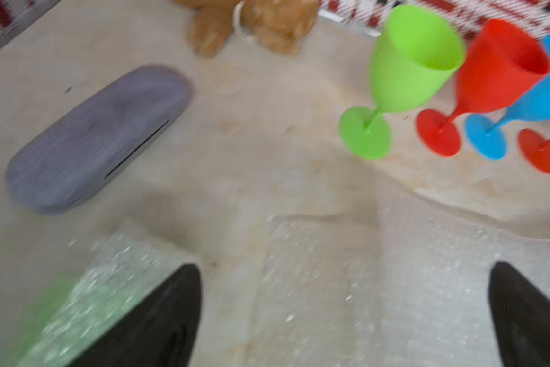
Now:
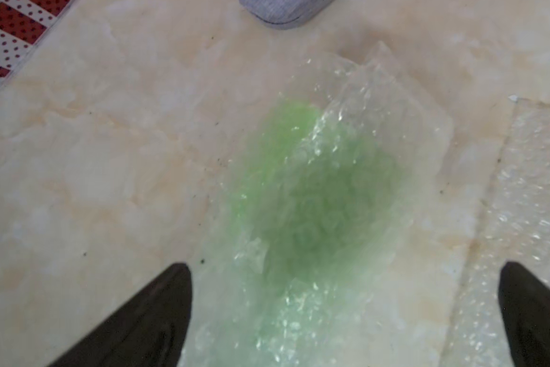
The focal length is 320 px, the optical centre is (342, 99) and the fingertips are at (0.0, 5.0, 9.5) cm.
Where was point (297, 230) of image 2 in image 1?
out of view
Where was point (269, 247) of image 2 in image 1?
out of view
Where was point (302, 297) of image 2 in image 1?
out of view
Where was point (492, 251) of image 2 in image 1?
[260, 345]
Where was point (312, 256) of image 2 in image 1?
out of view
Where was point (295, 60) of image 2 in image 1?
[77, 236]
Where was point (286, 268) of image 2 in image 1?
out of view
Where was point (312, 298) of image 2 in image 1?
out of view
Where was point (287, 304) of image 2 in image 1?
out of view
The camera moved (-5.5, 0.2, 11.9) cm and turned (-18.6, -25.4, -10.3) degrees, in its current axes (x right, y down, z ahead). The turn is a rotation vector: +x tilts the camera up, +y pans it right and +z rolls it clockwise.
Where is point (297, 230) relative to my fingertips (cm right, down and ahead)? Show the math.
In image 1: out of view, so can't triangulate
Depth by eye ≈ 12.9 cm
Right of the camera ≈ -1.8 cm
Down from the camera ≈ 5.0 cm
Offset = (right, down, depth) − fingertips = (-1.8, 5.0, 12.9) − (0.0, 5.0, 9.5) = (-1.8, 0.0, 3.4) cm
Between the fingers? no
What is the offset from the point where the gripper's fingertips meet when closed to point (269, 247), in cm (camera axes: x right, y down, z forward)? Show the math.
In image 1: out of view, so can't triangulate
Depth by eye ≈ 12.9 cm
Right of the camera ≈ -3.0 cm
Down from the camera ≈ 5.6 cm
Offset = (right, down, depth) − fingertips = (-3.0, 5.6, 12.9) − (0.0, 5.0, 9.5) = (-3.0, 0.6, 3.4) cm
Between the fingers? no
